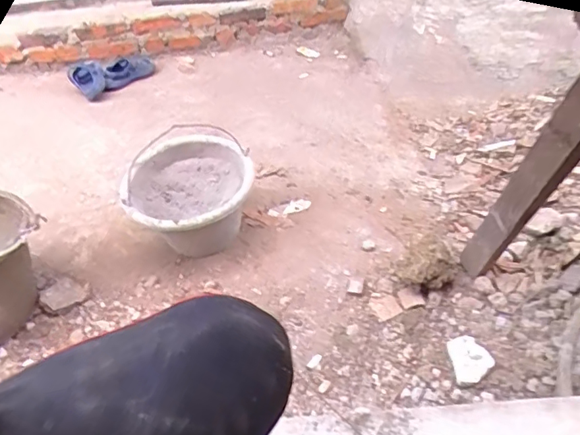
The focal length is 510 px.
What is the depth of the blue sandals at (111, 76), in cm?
159.0
